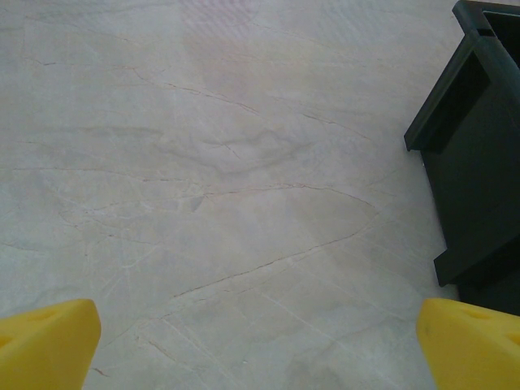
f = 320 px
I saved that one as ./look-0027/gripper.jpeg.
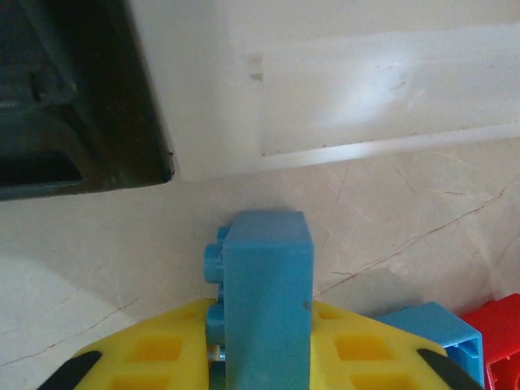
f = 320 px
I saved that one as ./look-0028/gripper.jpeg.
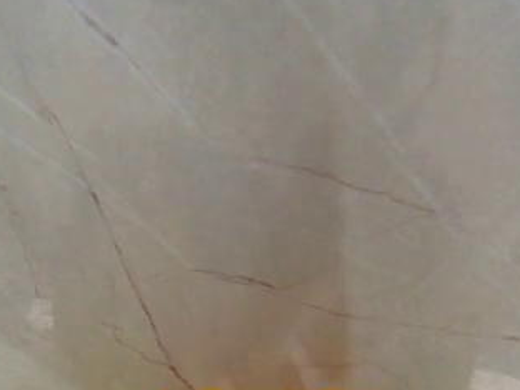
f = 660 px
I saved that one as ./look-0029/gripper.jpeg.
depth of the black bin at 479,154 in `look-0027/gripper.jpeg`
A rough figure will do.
0.15 m
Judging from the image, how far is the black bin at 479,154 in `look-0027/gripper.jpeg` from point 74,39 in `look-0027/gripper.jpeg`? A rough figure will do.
0.30 m
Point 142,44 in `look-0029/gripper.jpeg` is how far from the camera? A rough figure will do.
0.08 m
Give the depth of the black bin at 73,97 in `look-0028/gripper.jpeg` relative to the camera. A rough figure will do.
0.04 m
